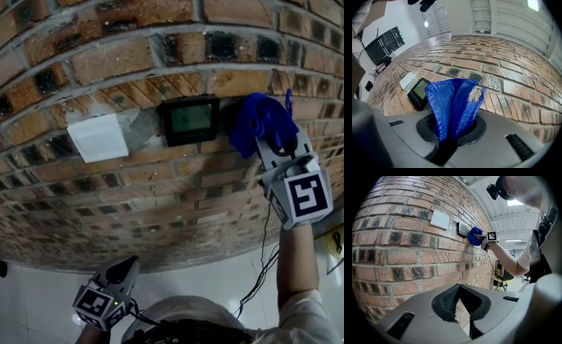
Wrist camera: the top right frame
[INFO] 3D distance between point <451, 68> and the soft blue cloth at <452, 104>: 0.162 m.
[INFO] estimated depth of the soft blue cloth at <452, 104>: 0.085 m.
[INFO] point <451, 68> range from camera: 0.213 m.
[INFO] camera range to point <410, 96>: 0.141 m.
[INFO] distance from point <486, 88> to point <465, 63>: 0.132 m.
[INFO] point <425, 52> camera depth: 0.457 m.
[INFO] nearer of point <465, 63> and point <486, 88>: Point <486, 88>.
